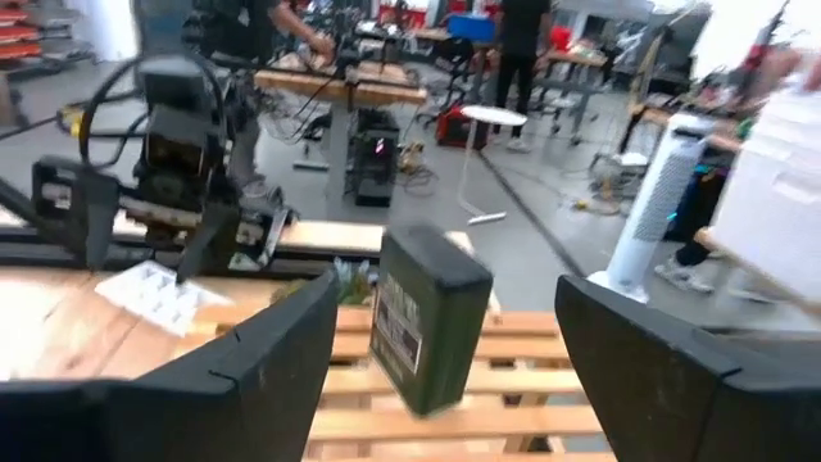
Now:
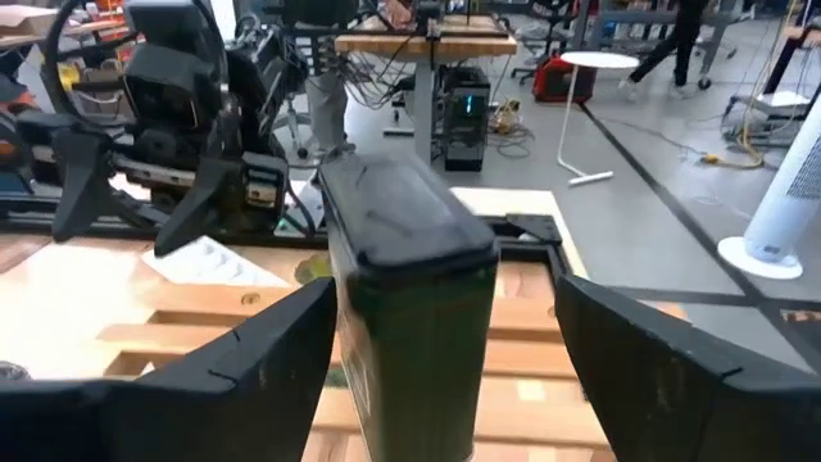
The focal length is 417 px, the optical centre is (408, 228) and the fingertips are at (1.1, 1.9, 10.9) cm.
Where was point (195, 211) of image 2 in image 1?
[203, 247]
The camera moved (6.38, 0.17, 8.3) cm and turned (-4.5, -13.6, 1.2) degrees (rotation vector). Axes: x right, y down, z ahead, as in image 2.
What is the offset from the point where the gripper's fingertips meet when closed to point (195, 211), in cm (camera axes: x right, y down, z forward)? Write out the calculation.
In image 1: (203, 247)
Lens distortion: small
Without the rotation = (203, 247) rotated by (4.5, 13.6, -1.2) degrees = (315, 217)
Parallax in x = 315 - 195 = 120 px
Pixels from centre = 315 - 408 = -93 px
Depth = (focal length * move right - pixels from centre * move ahead) / parallax = (417 * 6.38 - (-93) * 8.3) / 120 = (2660.46 - (-771.9)) / 120 = 3432.36 / 120 = 28.6 cm
Right of the camera = (x - centre x) * depth / focal length = (195 - 408) * 28.6 / 417 = -14.6 cm
Down from the camera = (y - centre y) * depth / focal length = (211 - 228) * 28.6 / 417 = -1.2 cm
From the fingertips = (right, down, depth) - fingertips = (-14.6, -1.2, 28.6) - (1.1, 1.9, 10.9) = (-15.7, -3.1, 17.7) cm
Between the fingers? no
